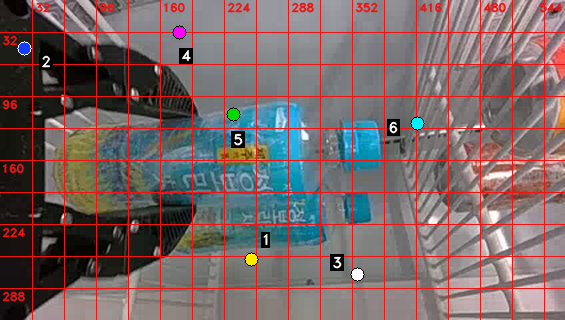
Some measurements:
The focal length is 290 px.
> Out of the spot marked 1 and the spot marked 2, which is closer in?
spot marked 2
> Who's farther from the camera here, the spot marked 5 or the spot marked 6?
spot marked 6
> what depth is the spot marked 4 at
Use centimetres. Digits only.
26.1
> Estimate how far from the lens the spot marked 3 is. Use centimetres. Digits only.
39.0
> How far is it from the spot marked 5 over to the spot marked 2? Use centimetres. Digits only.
10.0
